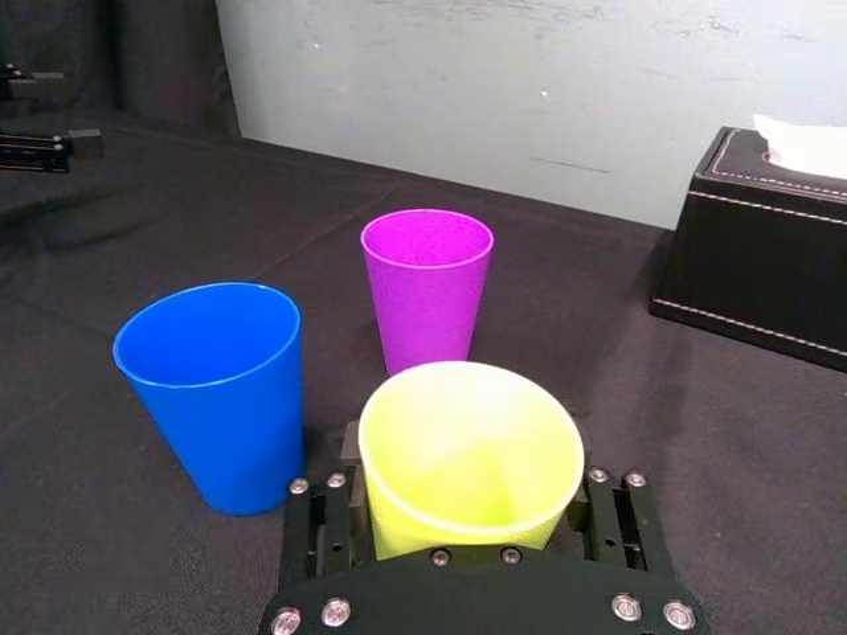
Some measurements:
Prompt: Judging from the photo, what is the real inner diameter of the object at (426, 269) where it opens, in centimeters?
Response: 5.9

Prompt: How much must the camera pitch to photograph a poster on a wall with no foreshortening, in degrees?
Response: 35

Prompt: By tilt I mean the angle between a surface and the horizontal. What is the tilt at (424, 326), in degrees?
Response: 83

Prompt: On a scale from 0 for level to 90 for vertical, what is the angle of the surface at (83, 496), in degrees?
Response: 0

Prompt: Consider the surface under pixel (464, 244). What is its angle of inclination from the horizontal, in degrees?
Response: 80

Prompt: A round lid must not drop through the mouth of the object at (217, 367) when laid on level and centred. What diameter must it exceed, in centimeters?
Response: 6.0

